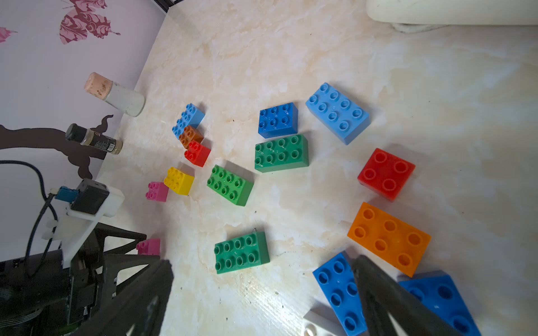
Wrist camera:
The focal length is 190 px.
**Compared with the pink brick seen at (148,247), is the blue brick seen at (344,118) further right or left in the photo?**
right

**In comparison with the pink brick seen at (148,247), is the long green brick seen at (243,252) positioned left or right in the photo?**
right

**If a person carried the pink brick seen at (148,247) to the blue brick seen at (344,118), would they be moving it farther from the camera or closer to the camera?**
closer

